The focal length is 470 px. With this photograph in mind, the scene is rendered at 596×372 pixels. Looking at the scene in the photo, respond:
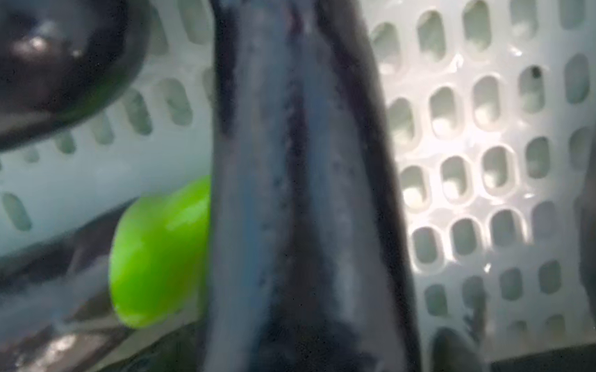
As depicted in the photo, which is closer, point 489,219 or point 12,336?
point 12,336

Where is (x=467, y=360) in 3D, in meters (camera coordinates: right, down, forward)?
(0.031, 0.028, 0.091)

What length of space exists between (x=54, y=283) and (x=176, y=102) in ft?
0.14

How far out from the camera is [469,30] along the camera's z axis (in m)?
0.10

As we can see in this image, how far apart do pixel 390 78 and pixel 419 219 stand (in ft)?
0.12

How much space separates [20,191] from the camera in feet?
0.39

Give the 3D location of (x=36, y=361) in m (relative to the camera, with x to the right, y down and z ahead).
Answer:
(-0.052, 0.031, 0.101)

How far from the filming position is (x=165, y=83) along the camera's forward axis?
0.344 feet

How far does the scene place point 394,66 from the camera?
0.333ft

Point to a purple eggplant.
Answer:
(292,119)

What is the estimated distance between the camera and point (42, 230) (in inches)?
4.89

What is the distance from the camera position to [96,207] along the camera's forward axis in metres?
0.12

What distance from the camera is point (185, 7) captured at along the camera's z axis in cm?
9.6

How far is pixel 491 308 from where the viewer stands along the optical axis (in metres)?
0.13

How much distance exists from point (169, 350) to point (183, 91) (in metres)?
0.05
